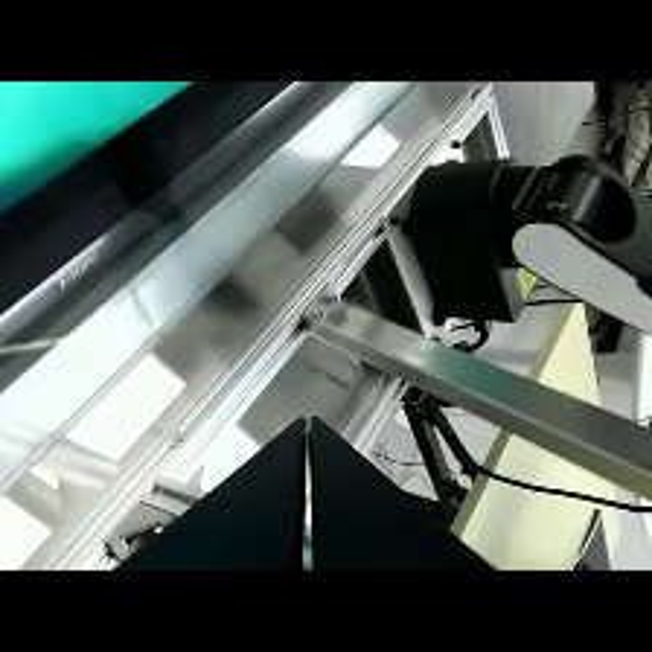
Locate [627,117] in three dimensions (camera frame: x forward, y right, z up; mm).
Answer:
(3464, 1602, 1089)

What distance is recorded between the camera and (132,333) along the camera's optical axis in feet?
1.356

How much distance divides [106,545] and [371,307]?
304 millimetres

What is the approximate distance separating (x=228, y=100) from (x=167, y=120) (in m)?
0.058

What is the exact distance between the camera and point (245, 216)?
1.554ft

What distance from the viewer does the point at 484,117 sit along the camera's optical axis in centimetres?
70.8

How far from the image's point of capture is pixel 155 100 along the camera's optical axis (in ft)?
1.408

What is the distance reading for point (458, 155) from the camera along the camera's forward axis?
0.653 meters

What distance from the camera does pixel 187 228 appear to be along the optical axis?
17.43 inches

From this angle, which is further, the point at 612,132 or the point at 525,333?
the point at 612,132

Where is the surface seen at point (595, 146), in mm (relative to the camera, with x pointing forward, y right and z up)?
(3423, 1427, 934)

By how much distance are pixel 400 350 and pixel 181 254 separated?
149 mm

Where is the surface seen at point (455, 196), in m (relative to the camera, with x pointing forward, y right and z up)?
(0.571, 0.124, 0.115)

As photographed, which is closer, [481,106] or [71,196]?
[71,196]

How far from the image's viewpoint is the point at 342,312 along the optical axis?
0.495 metres

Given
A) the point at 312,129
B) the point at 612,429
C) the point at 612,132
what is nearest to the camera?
the point at 612,429

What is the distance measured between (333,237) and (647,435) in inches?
11.36

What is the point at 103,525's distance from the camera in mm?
410

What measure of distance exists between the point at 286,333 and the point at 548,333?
0.500m

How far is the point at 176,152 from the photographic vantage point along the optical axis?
44.4cm

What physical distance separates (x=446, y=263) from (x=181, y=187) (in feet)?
0.820

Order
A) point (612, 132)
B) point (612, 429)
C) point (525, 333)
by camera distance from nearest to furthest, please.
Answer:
point (612, 429)
point (525, 333)
point (612, 132)

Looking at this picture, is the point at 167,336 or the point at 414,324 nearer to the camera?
the point at 167,336
